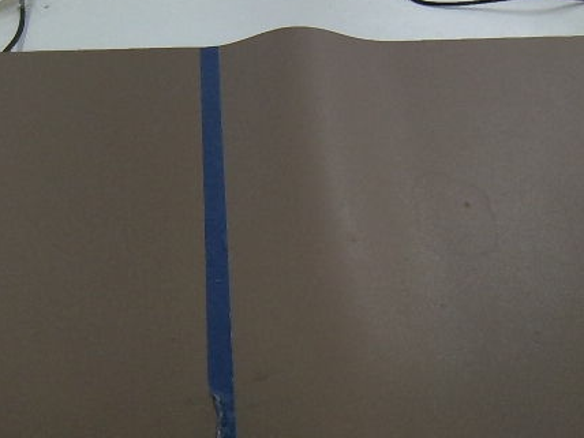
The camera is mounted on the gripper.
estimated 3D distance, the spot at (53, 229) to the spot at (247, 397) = 4.7 in.
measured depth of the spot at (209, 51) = 14.2 in.
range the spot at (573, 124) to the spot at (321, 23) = 10.3 in.
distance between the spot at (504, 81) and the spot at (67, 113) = 9.2 in.
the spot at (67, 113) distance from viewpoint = 13.1 in.
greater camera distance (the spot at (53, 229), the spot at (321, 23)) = The spot at (321, 23).
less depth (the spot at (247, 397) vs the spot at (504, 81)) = The spot at (247, 397).
